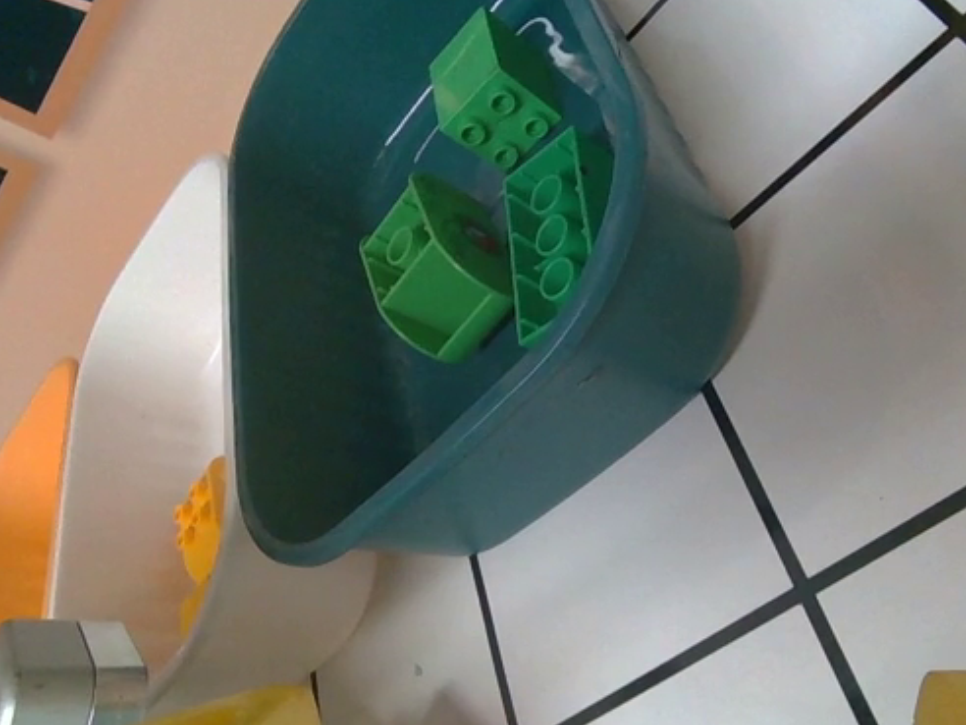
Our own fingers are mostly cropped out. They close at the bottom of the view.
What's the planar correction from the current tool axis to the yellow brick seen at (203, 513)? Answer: 18.2 cm to the left; 11.7 cm down
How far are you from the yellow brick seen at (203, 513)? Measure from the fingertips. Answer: 31.6 cm
